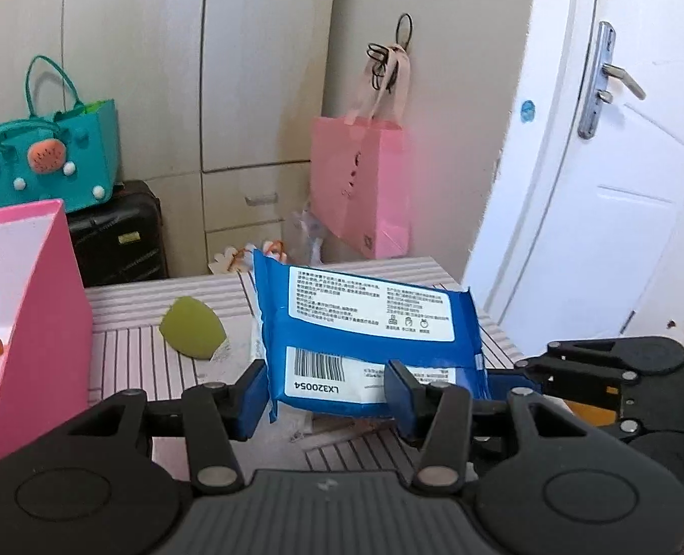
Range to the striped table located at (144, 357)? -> 9.8in
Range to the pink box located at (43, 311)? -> 5.9in
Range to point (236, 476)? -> 2.3in
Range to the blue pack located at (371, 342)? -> 6.8in
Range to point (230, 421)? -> 3.8in
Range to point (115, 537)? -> 1.5in
